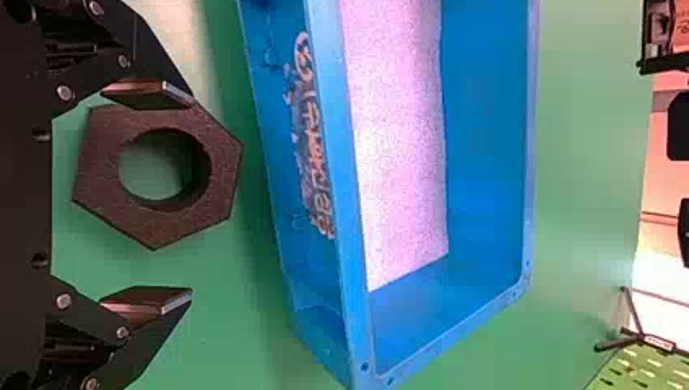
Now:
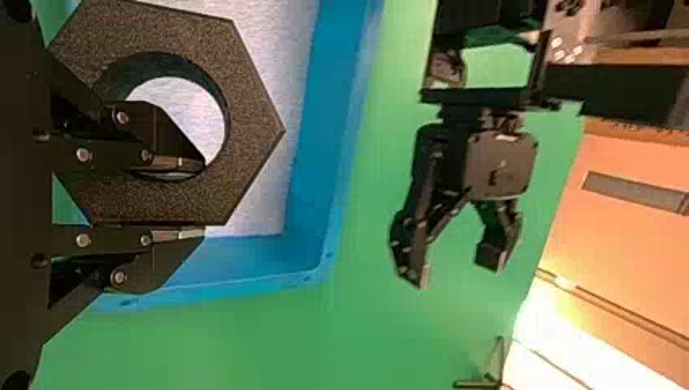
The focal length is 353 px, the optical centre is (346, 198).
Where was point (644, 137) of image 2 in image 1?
hidden
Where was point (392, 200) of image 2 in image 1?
hidden
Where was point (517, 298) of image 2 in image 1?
[626, 249]
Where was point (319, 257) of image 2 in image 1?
[520, 267]
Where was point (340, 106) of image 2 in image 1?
[512, 107]
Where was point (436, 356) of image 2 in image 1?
[576, 327]
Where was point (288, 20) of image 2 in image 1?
[421, 33]
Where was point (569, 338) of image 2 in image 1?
[649, 267]
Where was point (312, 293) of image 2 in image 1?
hidden
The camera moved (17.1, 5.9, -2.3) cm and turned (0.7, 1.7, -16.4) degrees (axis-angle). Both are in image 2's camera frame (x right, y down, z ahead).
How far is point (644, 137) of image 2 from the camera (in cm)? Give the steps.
In image 1: hidden, so can't triangulate
Depth by eye ≈ 205.1 cm
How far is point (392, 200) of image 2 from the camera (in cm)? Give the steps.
In image 1: hidden, so can't triangulate
Depth by eye ≈ 56.0 cm
